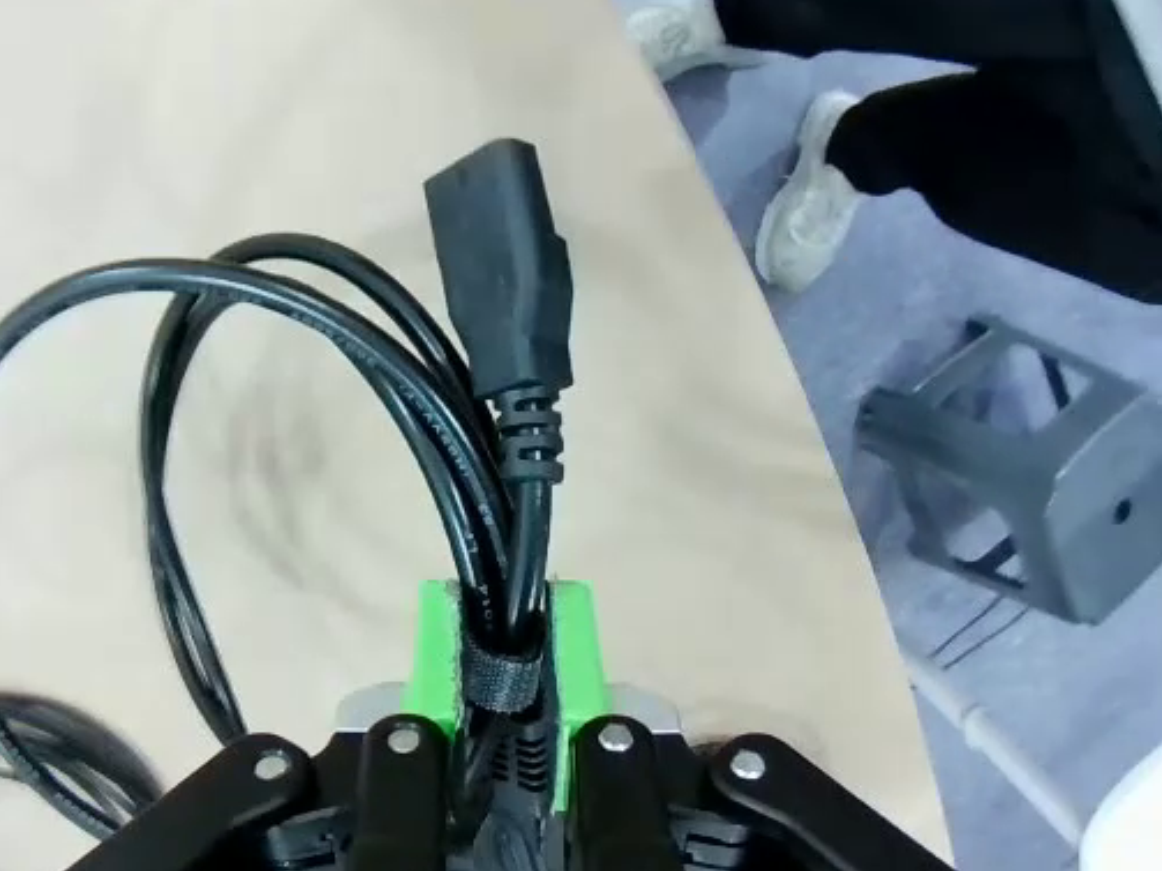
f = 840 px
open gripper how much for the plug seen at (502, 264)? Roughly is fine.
approximately 2 centimeters
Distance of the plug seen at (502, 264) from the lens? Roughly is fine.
approximately 14 centimeters
